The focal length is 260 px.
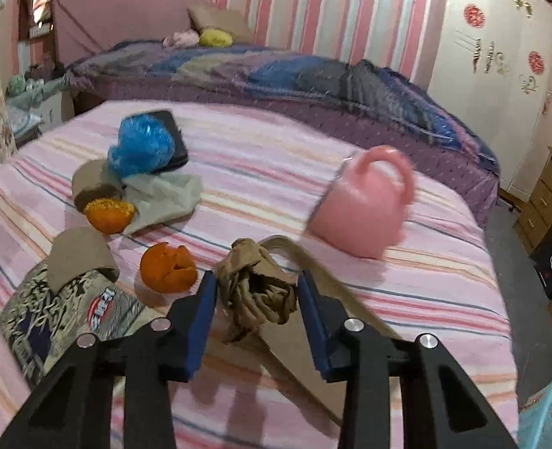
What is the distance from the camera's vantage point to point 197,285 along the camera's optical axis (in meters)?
0.17

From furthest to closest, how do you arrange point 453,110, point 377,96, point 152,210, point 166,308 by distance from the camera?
point 453,110 > point 377,96 > point 152,210 > point 166,308

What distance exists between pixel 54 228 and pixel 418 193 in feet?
1.37

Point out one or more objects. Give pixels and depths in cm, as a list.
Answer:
- grey rag (167,194): 21.1 cm
- blue plastic bag (142,146): 19.8 cm
- tan phone case (297,357): 14.1 cm
- crumpled brown paper wad (257,296): 12.1 cm
- pink mug (364,206): 17.9 cm
- printed wrapper (63,315): 10.5 cm

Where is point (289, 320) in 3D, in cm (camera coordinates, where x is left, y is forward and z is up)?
(-1.0, 15.9, -6.2)

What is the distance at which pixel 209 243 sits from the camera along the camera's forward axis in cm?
20.2

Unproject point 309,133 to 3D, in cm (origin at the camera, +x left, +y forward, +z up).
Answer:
(-5.1, 36.1, 13.3)

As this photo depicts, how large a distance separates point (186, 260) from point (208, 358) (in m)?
0.07

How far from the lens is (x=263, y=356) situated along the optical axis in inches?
5.53

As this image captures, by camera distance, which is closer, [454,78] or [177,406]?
[177,406]

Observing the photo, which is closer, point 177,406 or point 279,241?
point 177,406

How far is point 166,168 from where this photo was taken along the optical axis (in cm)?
26.0

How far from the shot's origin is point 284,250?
8.14 inches

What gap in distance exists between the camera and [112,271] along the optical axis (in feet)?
0.47

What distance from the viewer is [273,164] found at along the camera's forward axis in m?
0.29

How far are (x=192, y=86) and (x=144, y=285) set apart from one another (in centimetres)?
83.3

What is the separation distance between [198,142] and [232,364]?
0.889 ft

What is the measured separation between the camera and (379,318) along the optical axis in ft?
0.54
